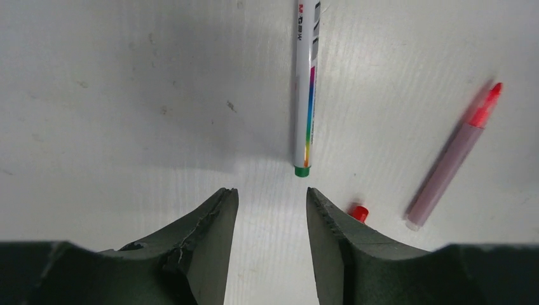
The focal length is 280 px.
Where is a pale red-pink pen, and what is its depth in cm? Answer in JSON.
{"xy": [472, 128], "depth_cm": 16.1}
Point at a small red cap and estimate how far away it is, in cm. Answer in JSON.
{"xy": [358, 210], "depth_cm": 18.7}
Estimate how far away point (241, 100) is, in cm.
14.7
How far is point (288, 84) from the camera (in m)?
0.145
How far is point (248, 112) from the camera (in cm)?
15.1
